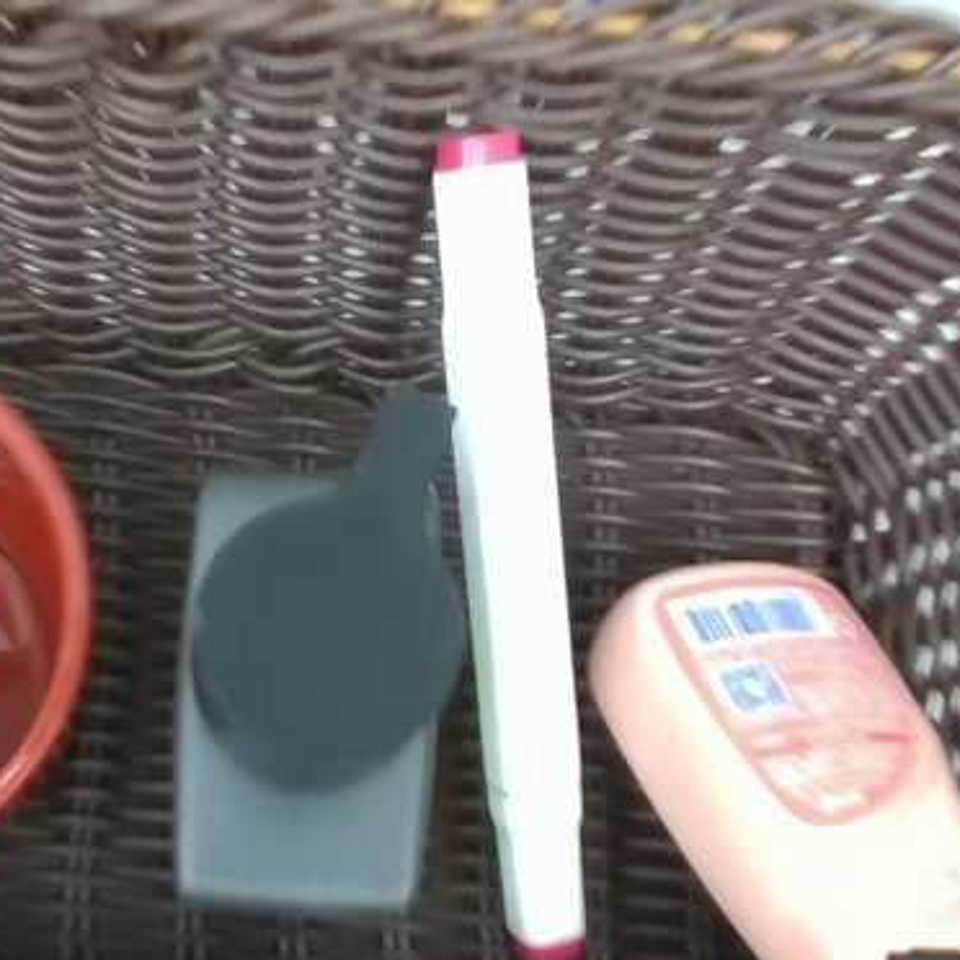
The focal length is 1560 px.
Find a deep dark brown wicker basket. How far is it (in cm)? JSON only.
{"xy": [832, 251], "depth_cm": 27.7}
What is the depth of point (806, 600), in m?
0.269
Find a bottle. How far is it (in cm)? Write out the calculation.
Position in the image: (770, 729)
Opposite edges: (700, 876), (933, 732)
Size in the image = sqrt((933 - 700)^2 + (876 - 732)^2) = 274 px
Physical size: about 4.3 cm
Distance from the camera = focal length * physical size / size in the image = 1560 * 4.3 / 274 = 24.5 cm
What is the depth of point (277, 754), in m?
0.176
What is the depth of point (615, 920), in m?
0.308
